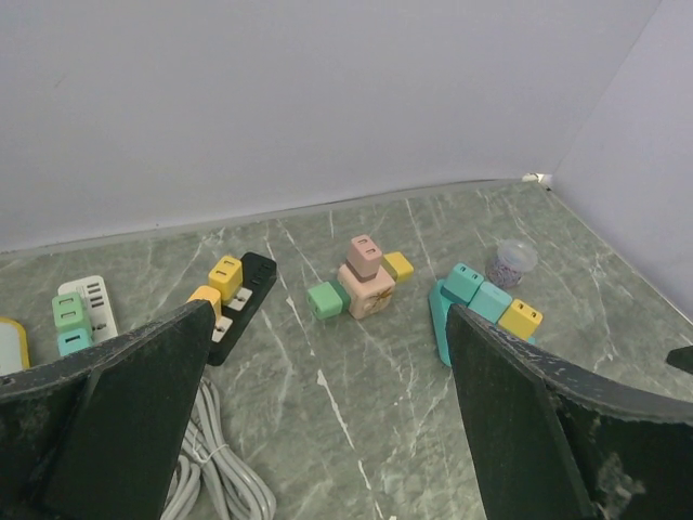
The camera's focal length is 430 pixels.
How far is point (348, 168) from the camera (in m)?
0.697
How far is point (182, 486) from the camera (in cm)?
36.7
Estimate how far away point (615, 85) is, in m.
0.770
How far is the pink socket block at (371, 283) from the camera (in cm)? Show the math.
True span: about 6.0 cm
Edges: (348, 293), (390, 277)
Apparent span = sqrt((390 - 348)^2 + (293 - 277)^2) = 45 px
Distance = focal length * true span / apparent span = 430 * 6.0 / 45 = 57.3 cm
